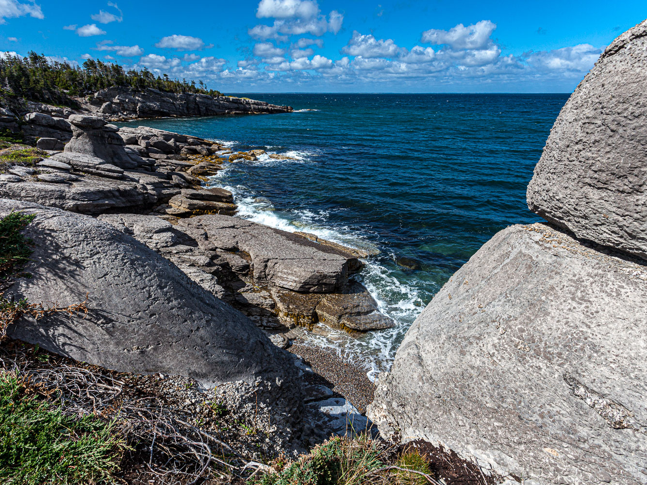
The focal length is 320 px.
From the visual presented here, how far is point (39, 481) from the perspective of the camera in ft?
8.81

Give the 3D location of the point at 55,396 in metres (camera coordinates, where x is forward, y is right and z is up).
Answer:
(3.34, -2.86, -1.64)

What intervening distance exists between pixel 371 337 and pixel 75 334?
8.15 metres

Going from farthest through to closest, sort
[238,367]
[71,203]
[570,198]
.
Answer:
1. [71,203]
2. [238,367]
3. [570,198]

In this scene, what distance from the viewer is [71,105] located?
2312 inches

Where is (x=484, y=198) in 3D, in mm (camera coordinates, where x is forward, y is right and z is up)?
(22382, 11169, 3109)

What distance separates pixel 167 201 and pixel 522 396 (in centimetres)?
1744

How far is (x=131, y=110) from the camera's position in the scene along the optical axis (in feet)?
225

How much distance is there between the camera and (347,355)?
9465 mm

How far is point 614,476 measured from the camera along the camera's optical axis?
2924mm

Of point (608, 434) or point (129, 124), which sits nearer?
point (608, 434)

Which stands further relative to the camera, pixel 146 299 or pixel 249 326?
pixel 249 326

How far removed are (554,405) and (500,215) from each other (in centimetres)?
1867

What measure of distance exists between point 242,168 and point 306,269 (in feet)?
69.7

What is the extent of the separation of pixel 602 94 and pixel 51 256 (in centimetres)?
636

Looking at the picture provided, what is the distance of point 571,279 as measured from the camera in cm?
342

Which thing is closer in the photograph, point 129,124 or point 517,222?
point 517,222

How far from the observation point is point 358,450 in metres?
3.73

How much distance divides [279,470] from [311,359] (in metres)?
5.78

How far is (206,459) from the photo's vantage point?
140 inches

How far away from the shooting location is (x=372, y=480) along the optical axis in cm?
337

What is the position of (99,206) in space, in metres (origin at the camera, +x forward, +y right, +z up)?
(11.92, -8.52, 1.37)

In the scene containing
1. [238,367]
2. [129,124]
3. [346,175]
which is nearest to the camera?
[238,367]
